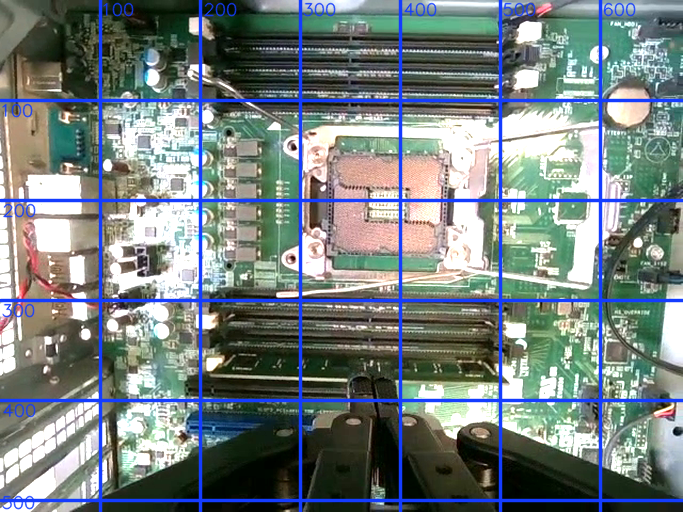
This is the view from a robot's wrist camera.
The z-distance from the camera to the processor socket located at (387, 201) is 208 millimeters.
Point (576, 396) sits 216 millimeters from the camera.
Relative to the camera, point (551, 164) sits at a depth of 204 millimeters.
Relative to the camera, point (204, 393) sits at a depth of 214 millimeters.
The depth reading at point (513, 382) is 217 millimeters.
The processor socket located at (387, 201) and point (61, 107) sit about 167 millimeters from each other.
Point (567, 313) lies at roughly 210 millimeters from the camera.
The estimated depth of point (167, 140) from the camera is 209 millimeters.
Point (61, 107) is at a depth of 204 millimeters.
